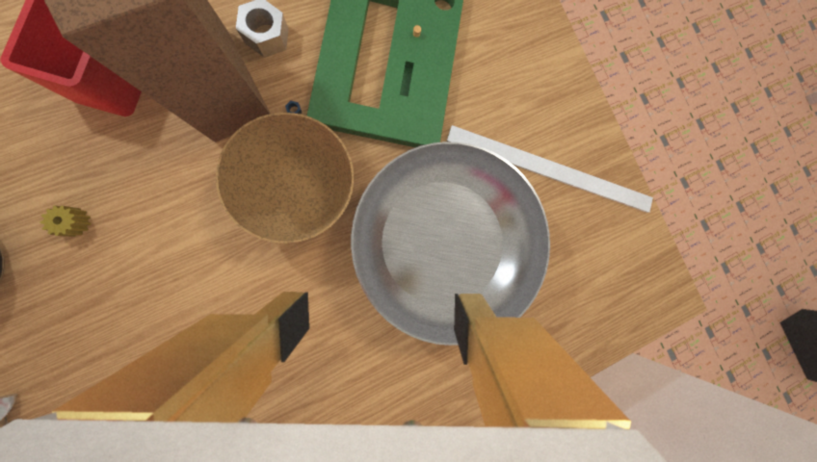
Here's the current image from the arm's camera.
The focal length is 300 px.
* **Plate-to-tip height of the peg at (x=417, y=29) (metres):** 0.006
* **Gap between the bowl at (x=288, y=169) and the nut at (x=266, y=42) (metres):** 0.085
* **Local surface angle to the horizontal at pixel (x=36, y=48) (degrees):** 90
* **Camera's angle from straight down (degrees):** 8
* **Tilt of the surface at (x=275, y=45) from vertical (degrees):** 0
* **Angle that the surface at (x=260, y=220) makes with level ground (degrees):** 64
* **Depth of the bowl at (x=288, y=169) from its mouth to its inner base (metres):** 0.045
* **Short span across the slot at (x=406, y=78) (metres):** 0.009
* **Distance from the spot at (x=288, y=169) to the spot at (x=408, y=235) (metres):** 0.130
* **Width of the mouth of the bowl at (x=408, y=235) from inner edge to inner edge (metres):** 0.169
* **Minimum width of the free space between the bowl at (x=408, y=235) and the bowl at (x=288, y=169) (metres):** 0.008
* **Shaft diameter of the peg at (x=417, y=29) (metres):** 0.007
